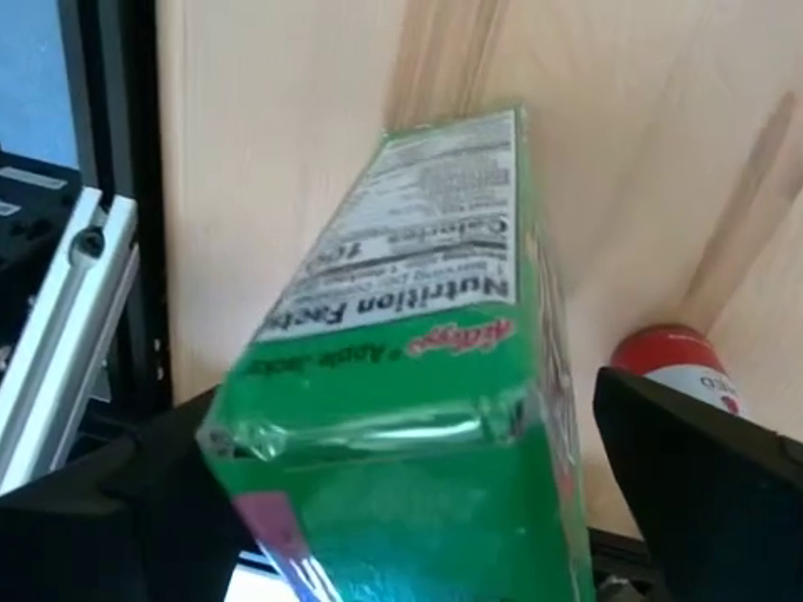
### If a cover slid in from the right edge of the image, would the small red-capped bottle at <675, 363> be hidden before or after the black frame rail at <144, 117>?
before

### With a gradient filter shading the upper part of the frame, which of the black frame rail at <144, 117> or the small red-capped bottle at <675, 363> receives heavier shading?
the black frame rail

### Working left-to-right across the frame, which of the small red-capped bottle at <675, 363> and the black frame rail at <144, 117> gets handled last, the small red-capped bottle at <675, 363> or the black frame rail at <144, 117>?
the small red-capped bottle

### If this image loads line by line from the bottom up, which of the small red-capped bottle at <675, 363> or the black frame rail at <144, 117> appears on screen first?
the small red-capped bottle

